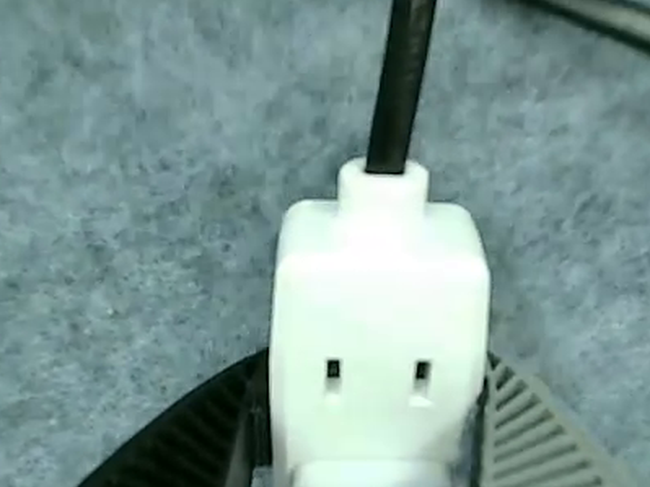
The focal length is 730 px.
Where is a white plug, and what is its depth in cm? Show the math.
Pixel: (382, 269)
Endpoints: (271, 403), (468, 414)
Size in the image = √((468 - 271)² + (414 - 403)²) = 197 px
Physical size ≈ 2.9 cm
Depth = focal length × physical size / size in the image = 730 × 2.9 / 197 = 10.7 cm
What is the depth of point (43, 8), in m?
0.11
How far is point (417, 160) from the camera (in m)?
0.12
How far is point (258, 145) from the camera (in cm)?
11.4
